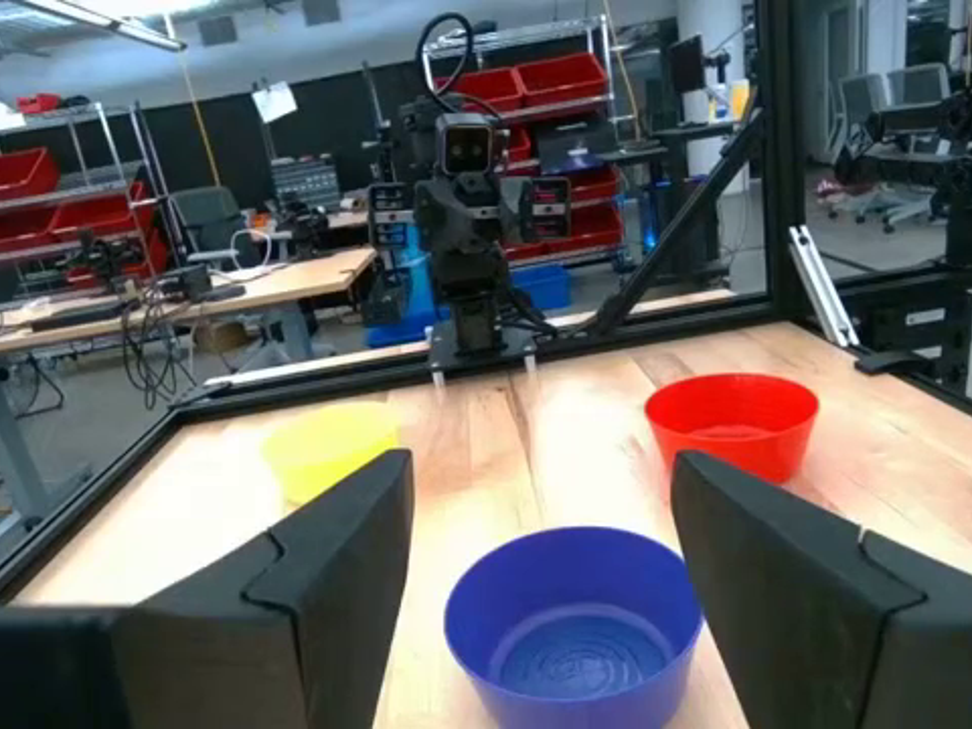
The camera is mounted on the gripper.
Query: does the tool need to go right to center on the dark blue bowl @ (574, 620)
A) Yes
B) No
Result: A) Yes
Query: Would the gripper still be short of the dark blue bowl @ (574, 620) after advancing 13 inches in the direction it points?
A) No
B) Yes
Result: A) No
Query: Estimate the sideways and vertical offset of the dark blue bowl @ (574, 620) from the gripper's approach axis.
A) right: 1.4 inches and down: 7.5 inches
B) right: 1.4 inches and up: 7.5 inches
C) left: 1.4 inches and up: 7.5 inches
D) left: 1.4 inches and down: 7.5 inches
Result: A) right: 1.4 inches and down: 7.5 inches
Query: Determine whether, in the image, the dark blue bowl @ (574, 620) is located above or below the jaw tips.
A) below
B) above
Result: A) below
